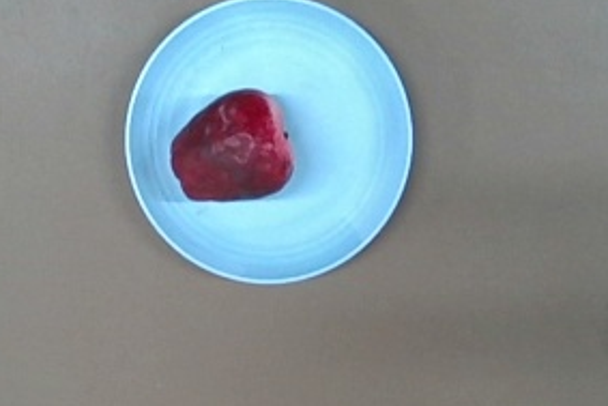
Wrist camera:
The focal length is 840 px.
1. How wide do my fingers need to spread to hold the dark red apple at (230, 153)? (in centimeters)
About 8.0cm
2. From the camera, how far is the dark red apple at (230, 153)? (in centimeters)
About 53.5cm
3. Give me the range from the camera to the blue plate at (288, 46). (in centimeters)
About 58.3cm
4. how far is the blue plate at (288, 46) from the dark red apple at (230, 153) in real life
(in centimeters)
About 10.3cm
